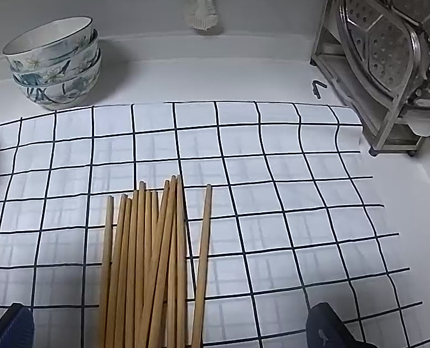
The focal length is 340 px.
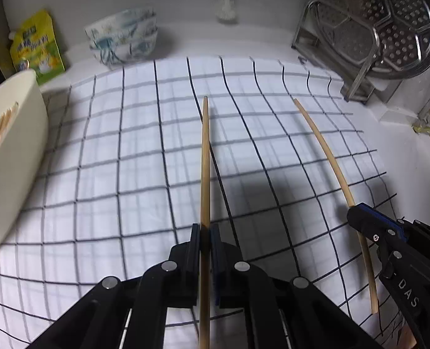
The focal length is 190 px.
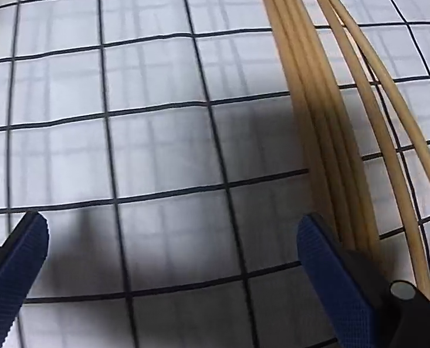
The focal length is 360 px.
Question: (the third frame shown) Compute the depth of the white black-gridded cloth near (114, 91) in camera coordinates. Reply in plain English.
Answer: 157 millimeters.

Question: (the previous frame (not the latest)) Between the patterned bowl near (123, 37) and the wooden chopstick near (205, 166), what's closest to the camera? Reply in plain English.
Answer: It looks like the wooden chopstick is nearer.

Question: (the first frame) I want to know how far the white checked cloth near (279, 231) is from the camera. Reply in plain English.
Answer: Close to 314 millimeters.

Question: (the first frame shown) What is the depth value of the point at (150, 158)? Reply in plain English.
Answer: About 359 millimeters from the camera.

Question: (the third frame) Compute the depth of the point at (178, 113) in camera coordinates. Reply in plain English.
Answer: 159 millimeters or so.

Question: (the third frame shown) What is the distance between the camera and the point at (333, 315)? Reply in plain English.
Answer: 91 millimeters from the camera.

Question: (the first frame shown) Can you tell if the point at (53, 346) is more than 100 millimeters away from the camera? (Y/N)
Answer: Y

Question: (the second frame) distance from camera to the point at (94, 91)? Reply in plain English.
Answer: Maybe 213 millimeters.

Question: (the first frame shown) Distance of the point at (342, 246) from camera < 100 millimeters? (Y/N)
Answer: N

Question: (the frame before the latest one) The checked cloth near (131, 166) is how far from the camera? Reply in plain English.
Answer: The checked cloth near (131, 166) sits about 170 millimeters away.

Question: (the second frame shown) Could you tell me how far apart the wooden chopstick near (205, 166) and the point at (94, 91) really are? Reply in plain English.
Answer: It comes to 208 millimeters.

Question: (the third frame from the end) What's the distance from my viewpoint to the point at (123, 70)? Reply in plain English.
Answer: Looks like 477 millimeters.

